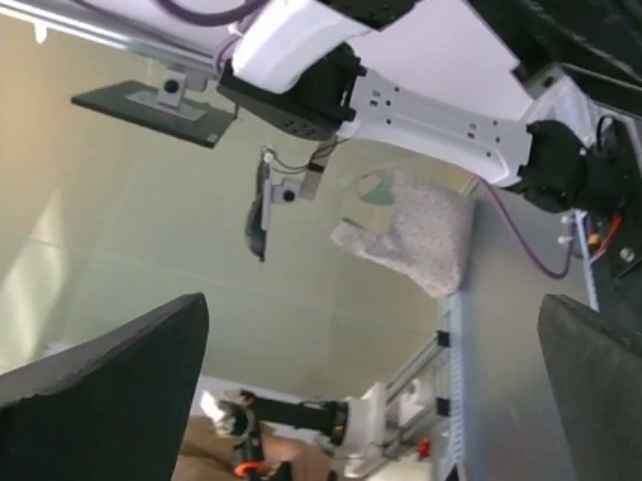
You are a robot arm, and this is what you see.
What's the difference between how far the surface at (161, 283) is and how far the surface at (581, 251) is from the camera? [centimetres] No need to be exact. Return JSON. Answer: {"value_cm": 123}
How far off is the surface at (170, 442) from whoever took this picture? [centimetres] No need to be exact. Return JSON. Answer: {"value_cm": 8}
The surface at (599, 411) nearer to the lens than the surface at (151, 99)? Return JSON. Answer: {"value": true}
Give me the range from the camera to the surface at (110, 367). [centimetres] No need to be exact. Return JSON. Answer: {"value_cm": 8}
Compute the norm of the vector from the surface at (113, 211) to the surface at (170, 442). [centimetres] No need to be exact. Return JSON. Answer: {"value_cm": 174}
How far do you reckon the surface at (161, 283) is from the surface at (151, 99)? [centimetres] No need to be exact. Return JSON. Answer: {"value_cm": 107}
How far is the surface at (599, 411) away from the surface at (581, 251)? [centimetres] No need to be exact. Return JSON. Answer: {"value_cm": 67}
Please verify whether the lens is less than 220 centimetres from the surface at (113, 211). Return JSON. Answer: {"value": true}
